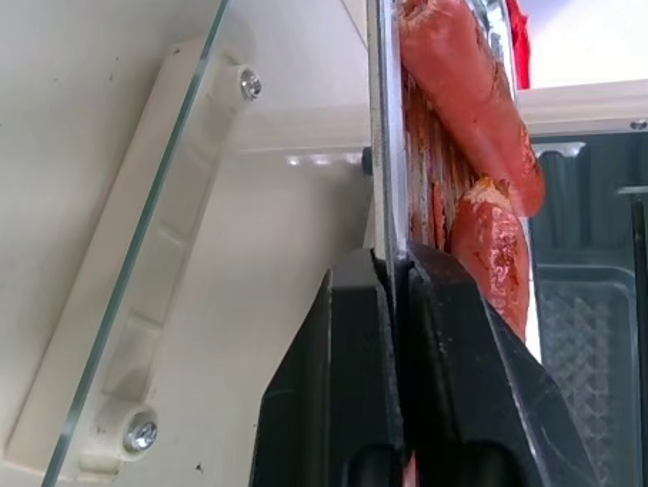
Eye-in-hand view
Find the distance between point x=524, y=153 and the camera. (in inches) Tell me briefly.
Answer:
Roughly 5.9 in.
Find the distance between point x=49, y=126 and the camera. (in inches) Tell me briefly.
Answer:
Roughly 6.9 in.
Find the distance between point x=451, y=219 and the camera. (in inches) Tell me briefly.
Answer:
Roughly 5.2 in.
Find the distance between point x=577, y=127 and the camera. (in inches) Tell me briefly.
Answer:
Roughly 10.4 in.
Find the distance between point x=570, y=104 and the camera. (in inches) Tell me briefly.
Answer:
Roughly 10.3 in.
Find the distance between point x=593, y=132 and the camera. (in inches) Tell me briefly.
Answer:
Roughly 10.4 in.
Estimate depth: point x=523, y=282. (in inches) Tell me briefly.
Answer:
Estimated at 5.0 in.
